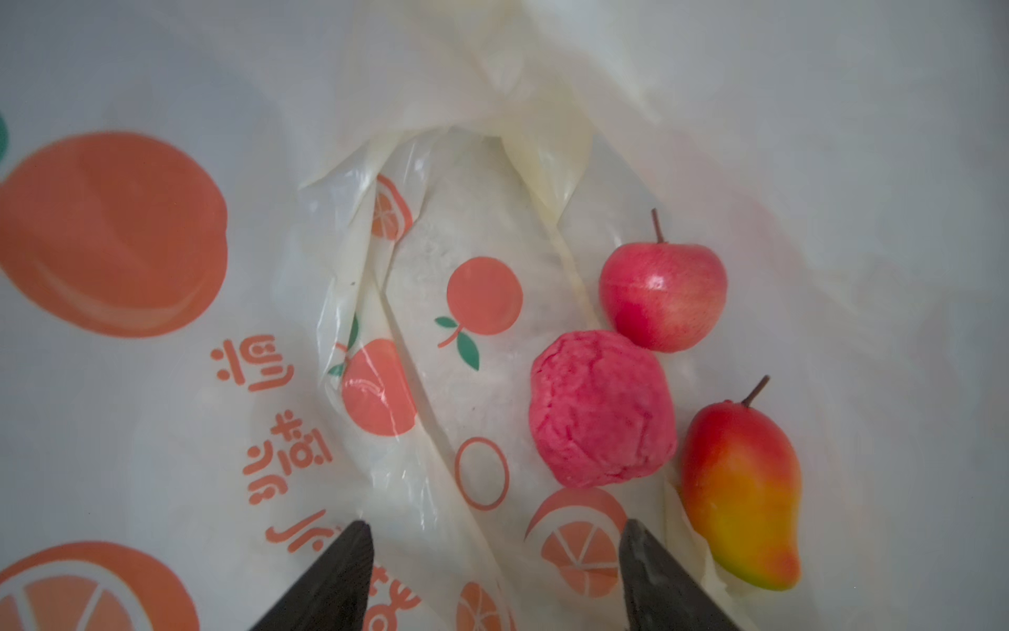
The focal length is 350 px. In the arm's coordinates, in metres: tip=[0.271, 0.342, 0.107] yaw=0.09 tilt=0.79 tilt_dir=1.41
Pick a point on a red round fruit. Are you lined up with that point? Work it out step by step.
Red round fruit: at (663, 297)
Spot straight below the gripper: (448, 491)
Offset right in the picture ≈ 0.109 m
Offset up in the picture ≈ 0.094 m
Picture right, in the arm's axes = (cos(yaw), sin(yaw)) = (cos(0.09), sin(0.09)) = (0.996, 0.090)
Picture up, in the arm's axes = (-sin(yaw), cos(yaw)) = (-0.090, 0.996)
Move = offset right × picture right + offset up × picture up = 0.109 × (0.996, 0.090) + 0.094 × (-0.090, 0.996) = (0.100, 0.103) m
New position = tip + move = (0.271, 0.342) + (0.100, 0.103) = (0.371, 0.445) m
Distance to move = √(0.100² + 0.103²) = 0.144 m
Lined up (within 0.02 m)? 0.144 ≥ 0.02, so no
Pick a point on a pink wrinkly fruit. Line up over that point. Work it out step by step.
Pink wrinkly fruit: at (600, 409)
Spot straight below the gripper: (448, 491)
Offset right in the picture ≈ 0.053 m
Offset up in the picture ≈ 0.034 m
Picture right, in the arm's axes = (cos(yaw), sin(yaw)) = (cos(0.09), sin(0.09)) = (0.996, 0.090)
Picture up, in the arm's axes = (-sin(yaw), cos(yaw)) = (-0.090, 0.996)
Move = offset right × picture right + offset up × picture up = 0.053 × (0.996, 0.090) + 0.034 × (-0.090, 0.996) = (0.050, 0.039) m
New position = tip + move = (0.271, 0.342) + (0.050, 0.039) = (0.321, 0.381) m
Distance to move = √(0.050² + 0.039²) = 0.063 m
Lined up before the move (within 0.02 m)? 0.063 ≥ 0.02, so no
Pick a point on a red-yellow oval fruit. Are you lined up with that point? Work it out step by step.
Red-yellow oval fruit: at (742, 491)
Spot straight below the gripper: (448, 491)
Offset right in the picture ≈ 0.148 m
Offset up in the picture ≈ 0.001 m
Picture right, in the arm's axes = (cos(yaw), sin(yaw)) = (cos(0.09), sin(0.09)) = (0.996, 0.090)
Picture up, in the arm's axes = (-sin(yaw), cos(yaw)) = (-0.090, 0.996)
Move = offset right × picture right + offset up × picture up = 0.148 × (0.996, 0.090) + 0.001 × (-0.090, 0.996) = (0.147, 0.014) m
New position = tip + move = (0.271, 0.342) + (0.147, 0.014) = (0.418, 0.356) m
Distance to move = √(0.147² + 0.014²) = 0.148 m
Lined up (within 0.02 m)? 0.148 ≥ 0.02, so no
